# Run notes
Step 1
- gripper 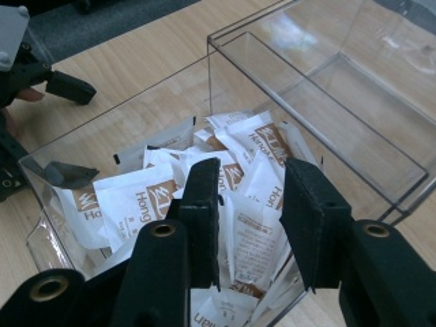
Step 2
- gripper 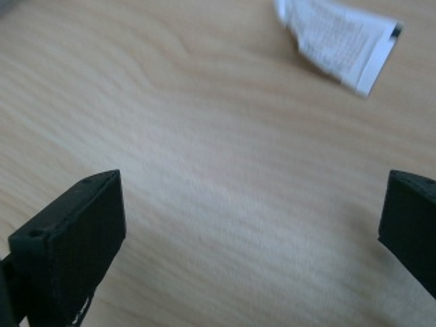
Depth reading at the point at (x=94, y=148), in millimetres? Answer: 133 millimeters
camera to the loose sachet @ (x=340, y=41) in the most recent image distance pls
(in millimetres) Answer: 135 millimeters
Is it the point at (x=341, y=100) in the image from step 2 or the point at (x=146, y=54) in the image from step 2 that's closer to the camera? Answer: The point at (x=341, y=100) in the image from step 2
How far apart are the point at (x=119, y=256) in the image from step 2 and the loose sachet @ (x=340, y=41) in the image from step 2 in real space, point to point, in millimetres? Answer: 133 millimeters
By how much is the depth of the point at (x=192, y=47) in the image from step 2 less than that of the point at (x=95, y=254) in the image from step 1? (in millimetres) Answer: 23 millimeters
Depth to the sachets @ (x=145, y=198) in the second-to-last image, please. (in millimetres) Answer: 184 millimeters
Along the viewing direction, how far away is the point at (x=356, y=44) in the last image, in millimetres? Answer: 133 millimeters
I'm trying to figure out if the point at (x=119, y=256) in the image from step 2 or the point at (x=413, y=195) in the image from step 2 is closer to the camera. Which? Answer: The point at (x=413, y=195) in the image from step 2
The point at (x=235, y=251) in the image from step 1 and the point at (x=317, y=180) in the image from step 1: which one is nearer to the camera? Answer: The point at (x=317, y=180) in the image from step 1
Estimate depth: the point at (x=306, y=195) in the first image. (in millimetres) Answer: 81 millimeters
